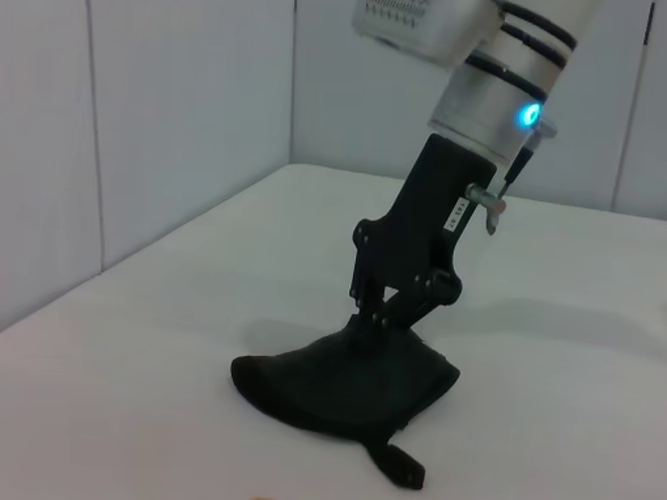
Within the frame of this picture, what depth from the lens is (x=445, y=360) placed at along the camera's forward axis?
53.9cm

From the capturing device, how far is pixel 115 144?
646 mm

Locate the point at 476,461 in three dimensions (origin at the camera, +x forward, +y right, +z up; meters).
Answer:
(0.461, 0.083, -0.122)

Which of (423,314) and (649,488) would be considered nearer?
(649,488)

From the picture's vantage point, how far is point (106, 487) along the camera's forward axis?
42.4cm

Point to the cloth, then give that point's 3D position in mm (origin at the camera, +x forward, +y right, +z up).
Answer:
(351, 381), at (506, 11, -84)

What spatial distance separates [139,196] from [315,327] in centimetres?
20.8

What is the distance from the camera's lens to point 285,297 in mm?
643

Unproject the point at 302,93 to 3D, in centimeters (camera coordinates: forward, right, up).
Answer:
(96.2, -3.7, 18.9)

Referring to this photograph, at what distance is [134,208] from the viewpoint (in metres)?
0.689

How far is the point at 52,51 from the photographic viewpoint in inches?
21.97

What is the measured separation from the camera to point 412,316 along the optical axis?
51.8 cm

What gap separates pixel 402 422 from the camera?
483 mm

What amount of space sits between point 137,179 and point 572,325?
0.380 metres

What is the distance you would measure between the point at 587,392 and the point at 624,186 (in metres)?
0.412

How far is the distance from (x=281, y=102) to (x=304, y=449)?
56.3 centimetres

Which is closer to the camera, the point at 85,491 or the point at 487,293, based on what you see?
the point at 85,491

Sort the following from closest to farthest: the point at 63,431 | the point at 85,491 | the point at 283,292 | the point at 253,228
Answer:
the point at 85,491 < the point at 63,431 < the point at 283,292 < the point at 253,228
